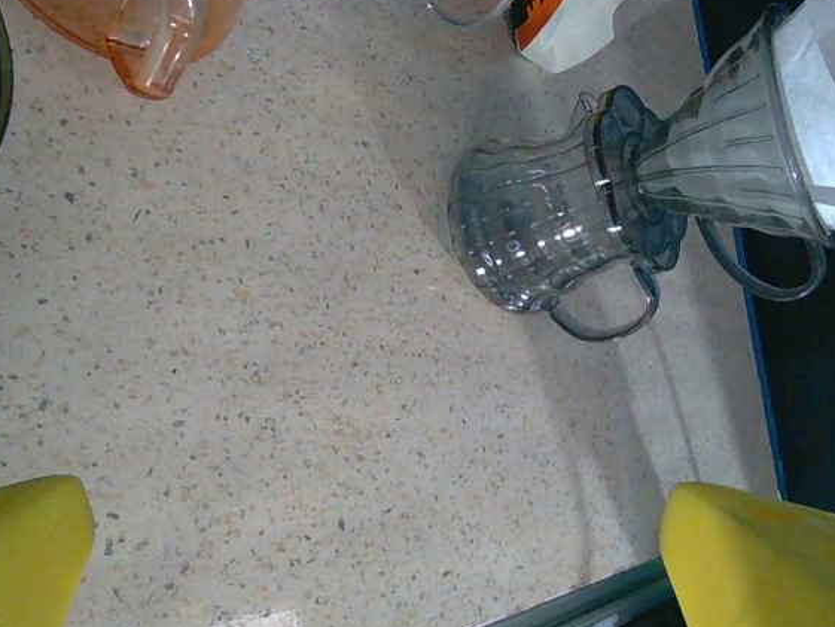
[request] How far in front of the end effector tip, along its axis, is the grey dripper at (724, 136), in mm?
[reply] ~172 mm
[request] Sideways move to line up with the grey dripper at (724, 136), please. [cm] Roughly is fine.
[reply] right 14 cm
